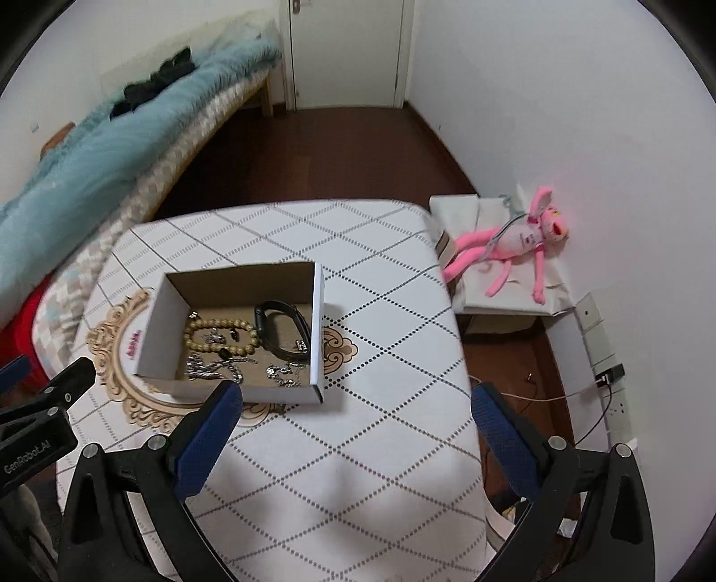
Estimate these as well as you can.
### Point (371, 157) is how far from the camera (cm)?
About 130.9 cm.

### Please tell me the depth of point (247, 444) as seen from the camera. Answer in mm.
Its depth is about 226 mm.

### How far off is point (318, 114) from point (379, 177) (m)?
My estimate is 1.005 m.

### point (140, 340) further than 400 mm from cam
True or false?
false

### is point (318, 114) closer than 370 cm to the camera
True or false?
true

